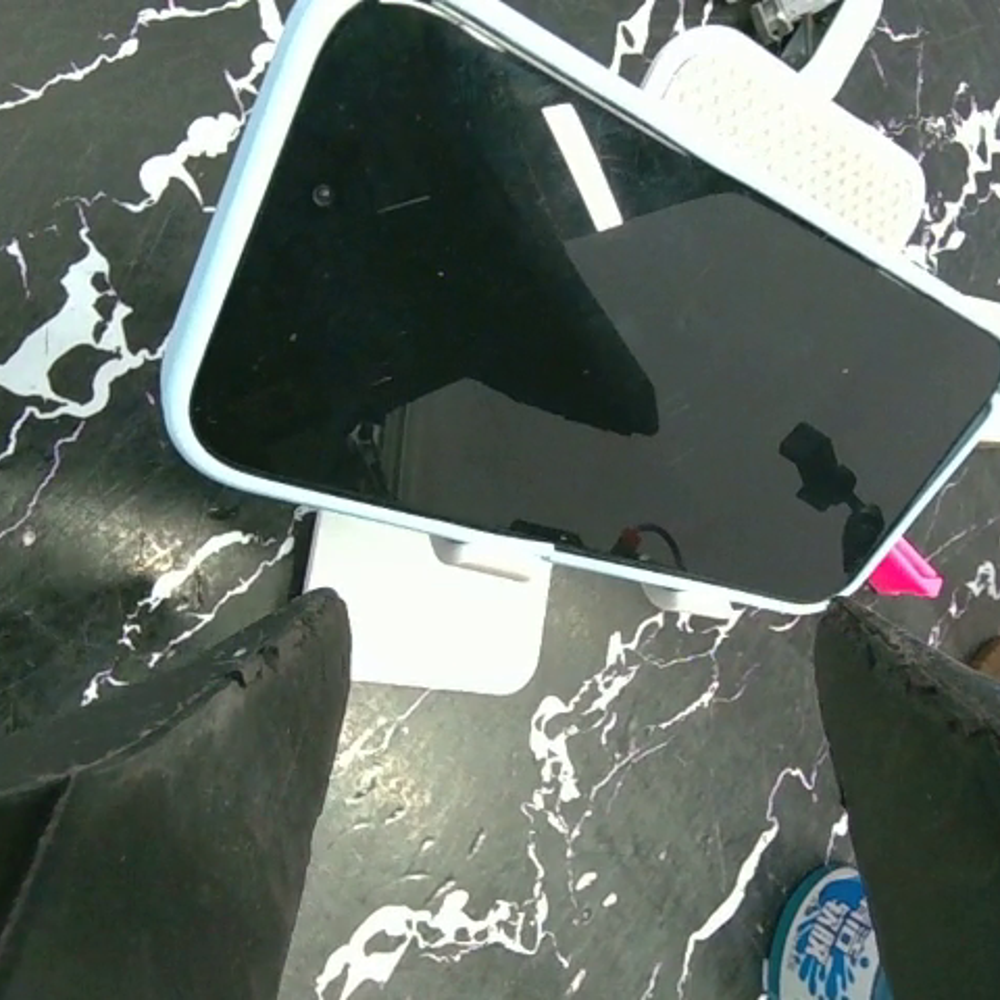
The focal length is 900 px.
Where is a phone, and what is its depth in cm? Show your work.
Location: (540, 342)
Opposite edges: (518, 545), (676, 110)
Apparent size = sqrt((676 - 518)**2 + (545 - 110)**2) = 463 px
True size ~ 7.4 cm
Distance from the camera = focal length * true size / apparent size = 900 * 7.4 / 463 = 14.4 cm
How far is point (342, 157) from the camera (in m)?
0.111
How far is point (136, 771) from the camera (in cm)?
8.0
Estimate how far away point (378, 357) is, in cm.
12.8
